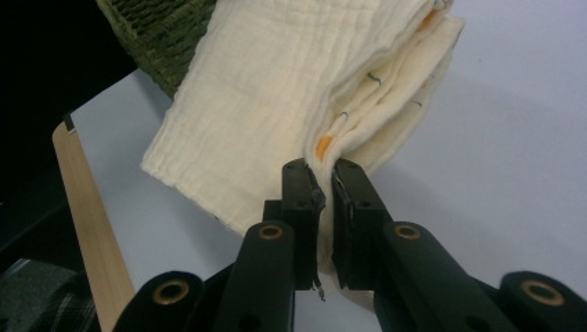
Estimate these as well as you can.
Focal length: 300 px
Please determine whether the cloth at pixel [277, 83] is closer to the camera than the spot at [330, 220]. True or false?
false
Determine the distance from the spot at [330, 220] to the cloth at pixel [277, 83].
6.8 centimetres
Which is closer to the camera if you compare the spot at [370, 287] and the spot at [490, 184]?
the spot at [370, 287]
What depth does the camera see the spot at [467, 181] at?
22.8 centimetres
